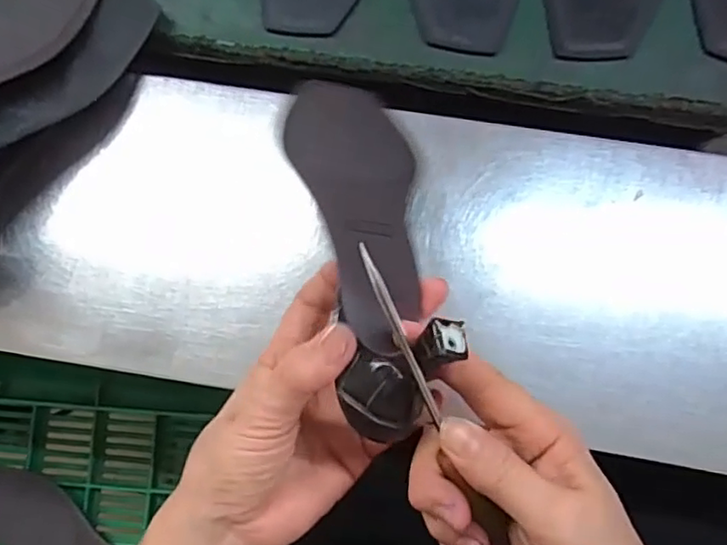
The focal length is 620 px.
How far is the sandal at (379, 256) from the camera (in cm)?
31.1
